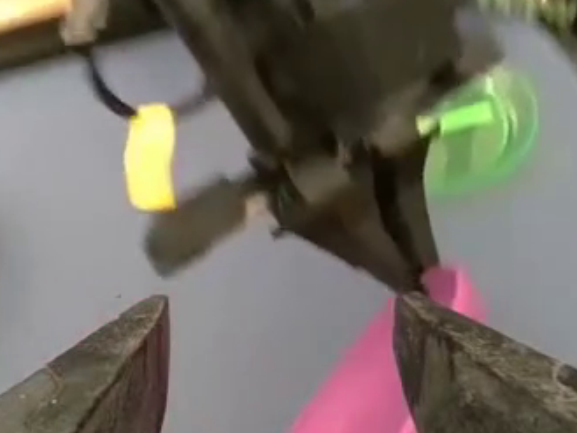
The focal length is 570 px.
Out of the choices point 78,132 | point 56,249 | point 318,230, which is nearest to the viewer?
point 318,230

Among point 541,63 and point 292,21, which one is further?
point 541,63

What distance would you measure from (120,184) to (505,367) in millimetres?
428

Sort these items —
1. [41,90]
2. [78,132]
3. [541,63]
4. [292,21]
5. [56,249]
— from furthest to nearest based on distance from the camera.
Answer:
[41,90], [78,132], [541,63], [56,249], [292,21]

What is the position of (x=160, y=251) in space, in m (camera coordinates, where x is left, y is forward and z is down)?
(0.047, 0.203, 0.013)

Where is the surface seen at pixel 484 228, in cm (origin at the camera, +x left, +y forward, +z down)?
(-12.9, 38.8, 0.8)

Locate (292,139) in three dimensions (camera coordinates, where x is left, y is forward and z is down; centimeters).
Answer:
(-0.1, 23.2, -3.1)

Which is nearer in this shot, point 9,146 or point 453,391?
point 453,391

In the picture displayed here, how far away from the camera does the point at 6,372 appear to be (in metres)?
0.37

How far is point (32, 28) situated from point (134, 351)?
26.00 inches

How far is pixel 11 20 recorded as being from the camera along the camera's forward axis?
0.65 metres

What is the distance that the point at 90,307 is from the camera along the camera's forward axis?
393 mm

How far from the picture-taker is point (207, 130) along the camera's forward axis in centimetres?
49.1

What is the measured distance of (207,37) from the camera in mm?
229

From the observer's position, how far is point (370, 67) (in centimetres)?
19.6

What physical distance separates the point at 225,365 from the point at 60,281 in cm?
15.1

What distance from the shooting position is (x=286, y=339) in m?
0.36

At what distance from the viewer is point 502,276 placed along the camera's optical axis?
0.36 meters

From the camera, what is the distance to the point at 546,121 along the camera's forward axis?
17.26 inches

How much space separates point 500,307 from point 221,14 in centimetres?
23.9

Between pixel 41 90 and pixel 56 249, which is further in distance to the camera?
pixel 41 90

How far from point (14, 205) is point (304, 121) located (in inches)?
13.35

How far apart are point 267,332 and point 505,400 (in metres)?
0.30
